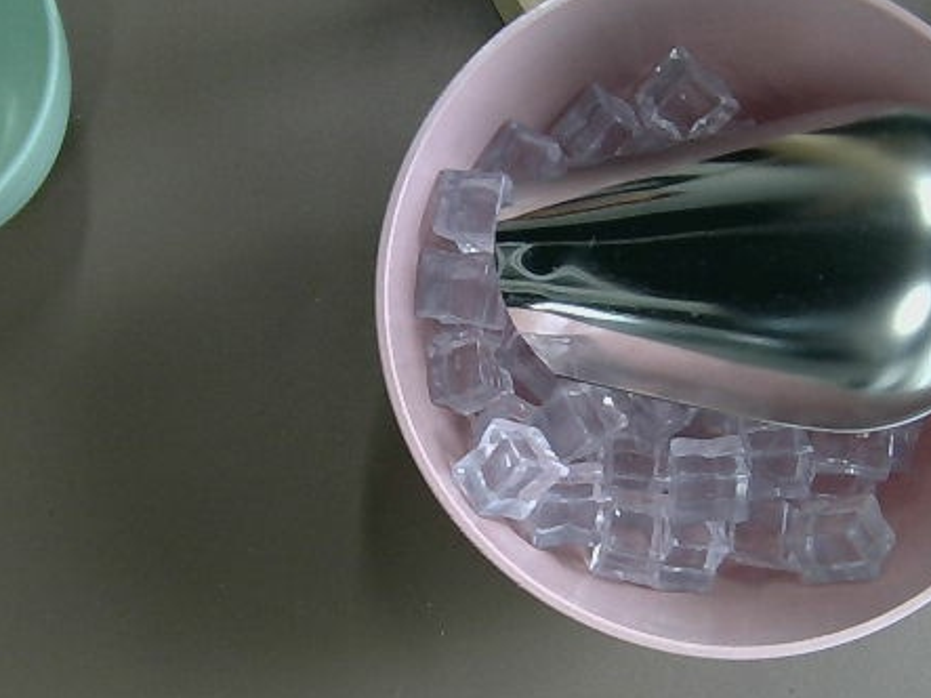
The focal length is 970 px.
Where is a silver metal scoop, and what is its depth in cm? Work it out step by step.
Location: (820, 272)
Edge pixels: (808, 119), (870, 428)
Apparent size = √((870 − 808)² + (428 − 119)²) = 315 px
True size ≈ 8.8 cm
Depth = focal length × true size / apparent size = 970 × 8.8 / 315 = 27.1 cm
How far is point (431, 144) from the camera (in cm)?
27.1
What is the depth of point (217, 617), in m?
0.35
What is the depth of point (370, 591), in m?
0.35
